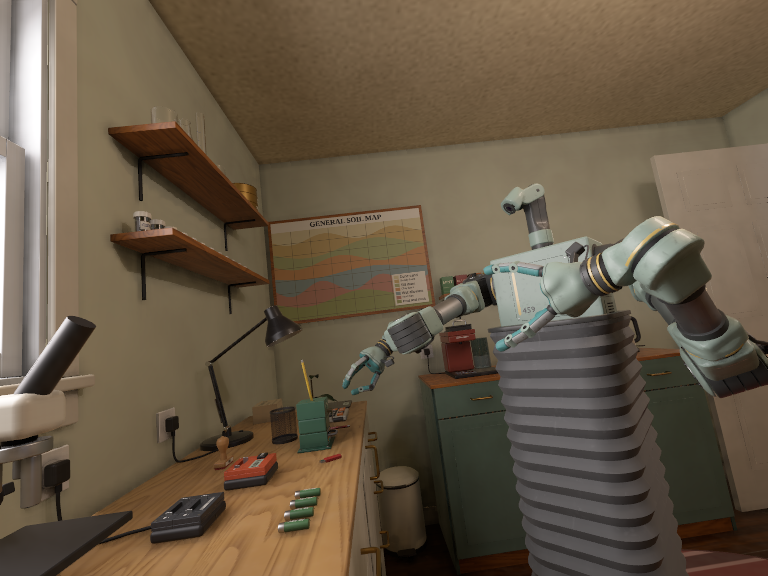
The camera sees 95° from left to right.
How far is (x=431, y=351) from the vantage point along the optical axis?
225.7cm

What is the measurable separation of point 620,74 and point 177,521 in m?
2.668

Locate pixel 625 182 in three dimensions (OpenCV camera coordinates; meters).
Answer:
(1.701, -0.743, 2.467)

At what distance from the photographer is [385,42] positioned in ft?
5.050

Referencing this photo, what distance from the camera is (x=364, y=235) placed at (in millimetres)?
2343

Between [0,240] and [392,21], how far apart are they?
1.482m

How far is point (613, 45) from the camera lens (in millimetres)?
1727

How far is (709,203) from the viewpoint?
6.803 feet

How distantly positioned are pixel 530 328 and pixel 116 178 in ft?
3.626

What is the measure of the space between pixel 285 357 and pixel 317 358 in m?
0.204

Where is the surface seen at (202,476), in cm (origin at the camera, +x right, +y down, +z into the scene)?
(-46.0, 47.8, 88.8)

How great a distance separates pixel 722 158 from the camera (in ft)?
6.963

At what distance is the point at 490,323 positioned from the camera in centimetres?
230.2

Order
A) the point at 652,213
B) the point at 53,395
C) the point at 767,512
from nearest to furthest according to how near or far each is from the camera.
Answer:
the point at 53,395 < the point at 767,512 < the point at 652,213

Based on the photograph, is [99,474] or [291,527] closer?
[291,527]

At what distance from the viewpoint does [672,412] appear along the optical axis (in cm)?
176.5

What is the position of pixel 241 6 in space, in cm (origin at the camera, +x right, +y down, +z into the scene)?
(-52.8, -104.4, 129.9)

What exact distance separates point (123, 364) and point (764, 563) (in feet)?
8.348

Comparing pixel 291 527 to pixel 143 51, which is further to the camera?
pixel 143 51

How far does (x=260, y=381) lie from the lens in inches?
75.47

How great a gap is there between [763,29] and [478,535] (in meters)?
2.857

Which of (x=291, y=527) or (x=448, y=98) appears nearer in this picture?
(x=291, y=527)

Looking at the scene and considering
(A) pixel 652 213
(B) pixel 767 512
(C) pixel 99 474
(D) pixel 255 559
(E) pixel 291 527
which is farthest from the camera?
(A) pixel 652 213
